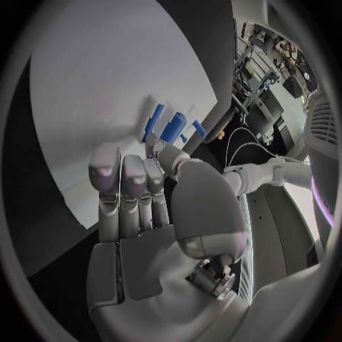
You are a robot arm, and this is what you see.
Q1. What's the distance to the white task board at x=99, y=79 from the camera position? Report lengths in meters.
A1. 0.049 m

Q2. What's the distance to the blue cylinder at x=172, y=128 from the camera position? Report lengths in meters.
A2. 0.139 m

Q3. What's the distance to point x=249, y=213 from the camera position? Report lengths in meters.
A3. 1.958 m

Q4. What's the distance to point x=184, y=97 from the camera position? Report lengths in meters.
A4. 0.142 m

Q5. What's the distance to point x=254, y=174 from the camera position? Report lengths in meters.
A5. 0.315 m

